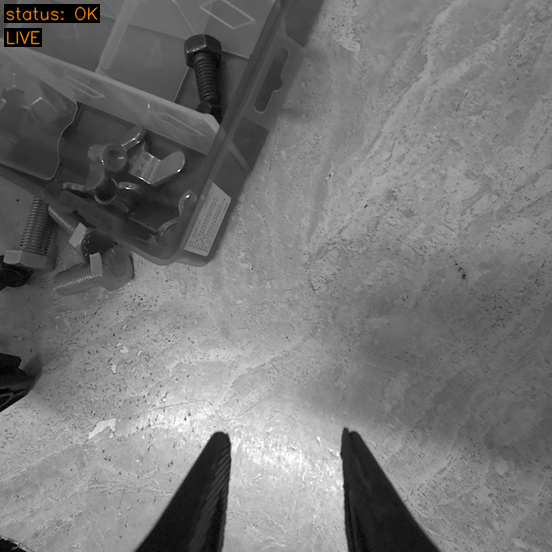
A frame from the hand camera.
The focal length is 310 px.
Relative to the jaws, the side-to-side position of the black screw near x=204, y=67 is 44 mm to the left.
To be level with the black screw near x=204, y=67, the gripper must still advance 161 mm.
